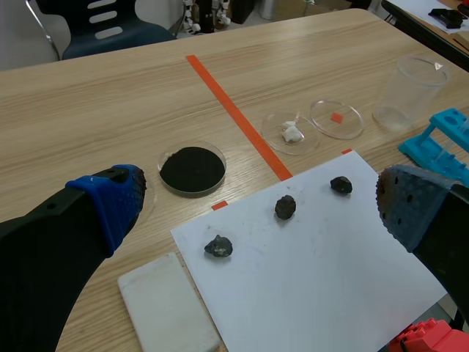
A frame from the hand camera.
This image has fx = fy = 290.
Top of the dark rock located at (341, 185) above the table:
2cm
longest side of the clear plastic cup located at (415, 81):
12cm
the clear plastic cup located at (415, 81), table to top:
9cm
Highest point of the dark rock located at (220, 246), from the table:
2cm
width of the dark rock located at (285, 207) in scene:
3cm
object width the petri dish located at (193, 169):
9cm
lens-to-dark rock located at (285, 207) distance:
34cm
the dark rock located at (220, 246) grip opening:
2cm
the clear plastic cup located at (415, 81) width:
7cm
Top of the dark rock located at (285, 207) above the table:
2cm
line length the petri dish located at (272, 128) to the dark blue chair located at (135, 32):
96cm
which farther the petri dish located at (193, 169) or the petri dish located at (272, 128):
the petri dish located at (272, 128)
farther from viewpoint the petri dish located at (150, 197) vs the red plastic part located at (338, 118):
the red plastic part
